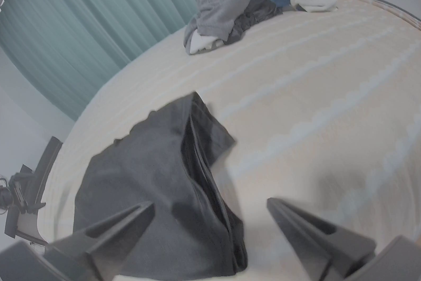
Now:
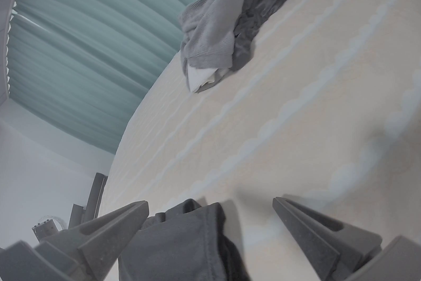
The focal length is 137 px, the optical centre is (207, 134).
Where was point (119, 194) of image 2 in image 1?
[86, 139]
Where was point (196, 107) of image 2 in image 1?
[191, 62]
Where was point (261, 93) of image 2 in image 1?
[242, 54]
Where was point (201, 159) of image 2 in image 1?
[193, 85]
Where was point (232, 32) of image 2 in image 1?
[233, 20]
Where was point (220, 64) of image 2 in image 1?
[221, 35]
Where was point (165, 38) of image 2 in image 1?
[163, 17]
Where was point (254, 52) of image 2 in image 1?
[243, 37]
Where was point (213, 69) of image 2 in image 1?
[214, 38]
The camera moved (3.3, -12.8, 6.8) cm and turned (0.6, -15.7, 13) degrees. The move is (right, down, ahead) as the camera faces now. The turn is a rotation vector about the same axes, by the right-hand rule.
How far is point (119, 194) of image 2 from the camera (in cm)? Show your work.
In image 1: (86, 139)
Lens distortion: too large to triangulate
Depth by eye ~ 48.2 cm
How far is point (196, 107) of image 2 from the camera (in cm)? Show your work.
In image 1: (191, 62)
Lens distortion: too large to triangulate
Depth by eye ~ 27.3 cm
